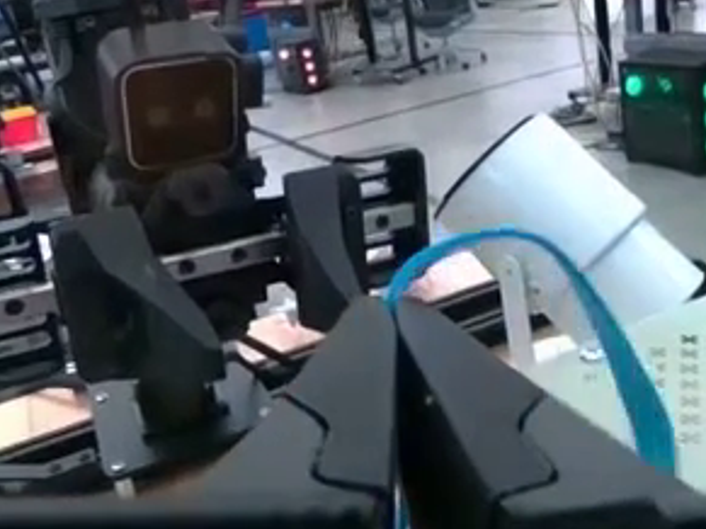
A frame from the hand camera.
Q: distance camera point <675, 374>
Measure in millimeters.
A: 303 millimeters, roughly.
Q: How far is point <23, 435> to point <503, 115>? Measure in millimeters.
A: ~3881 millimeters
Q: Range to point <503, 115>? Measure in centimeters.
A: About 422.2 centimeters from the camera.
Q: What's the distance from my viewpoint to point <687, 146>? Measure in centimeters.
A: Point <687, 146> sits about 340.4 centimeters away.
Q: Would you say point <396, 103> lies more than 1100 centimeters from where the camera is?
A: no
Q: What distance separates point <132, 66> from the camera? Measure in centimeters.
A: Approximately 27.0 centimeters.
